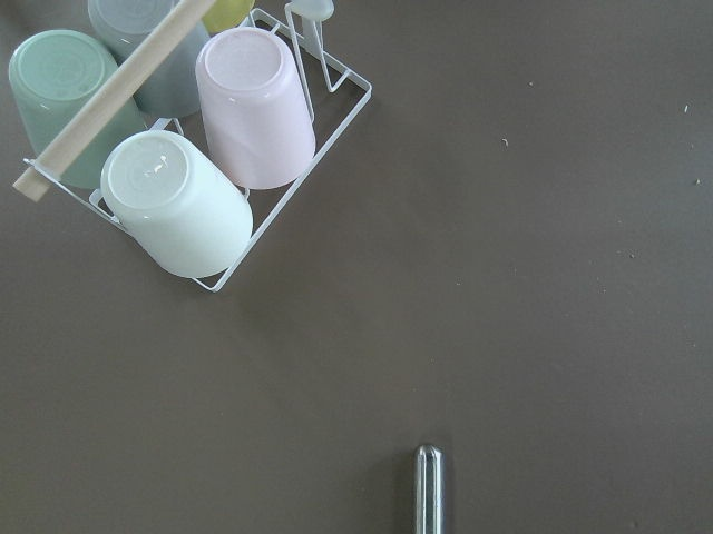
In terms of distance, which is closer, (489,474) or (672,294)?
(489,474)

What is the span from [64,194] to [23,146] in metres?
0.06

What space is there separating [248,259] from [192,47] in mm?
174

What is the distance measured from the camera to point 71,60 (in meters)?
0.29

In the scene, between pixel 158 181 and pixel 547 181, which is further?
pixel 547 181

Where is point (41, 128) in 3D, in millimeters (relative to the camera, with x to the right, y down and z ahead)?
(-182, -82, 298)

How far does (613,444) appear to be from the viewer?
42.2 cm

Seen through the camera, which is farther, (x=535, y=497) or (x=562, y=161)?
(x=562, y=161)

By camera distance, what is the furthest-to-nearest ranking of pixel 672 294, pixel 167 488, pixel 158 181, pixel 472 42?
pixel 472 42
pixel 672 294
pixel 167 488
pixel 158 181

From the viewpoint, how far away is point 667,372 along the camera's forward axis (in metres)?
0.43

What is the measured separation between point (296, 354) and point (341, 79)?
246 millimetres

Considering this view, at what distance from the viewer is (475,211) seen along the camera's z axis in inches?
17.86

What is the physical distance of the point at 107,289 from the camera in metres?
0.43

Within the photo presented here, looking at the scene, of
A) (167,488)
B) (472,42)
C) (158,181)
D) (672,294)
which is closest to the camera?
(158,181)

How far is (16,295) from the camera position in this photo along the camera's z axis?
1.401 feet

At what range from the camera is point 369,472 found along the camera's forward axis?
412 millimetres

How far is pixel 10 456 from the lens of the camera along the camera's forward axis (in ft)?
1.33

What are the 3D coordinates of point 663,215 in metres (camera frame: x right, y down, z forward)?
(0.272, -0.049, 0.459)

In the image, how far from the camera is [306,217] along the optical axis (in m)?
0.45

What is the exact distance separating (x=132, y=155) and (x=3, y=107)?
10.57 inches

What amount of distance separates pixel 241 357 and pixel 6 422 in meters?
0.19

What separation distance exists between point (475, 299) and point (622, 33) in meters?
0.30

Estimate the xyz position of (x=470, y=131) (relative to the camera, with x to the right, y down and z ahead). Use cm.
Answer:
(10.2, -12.5, 46.7)
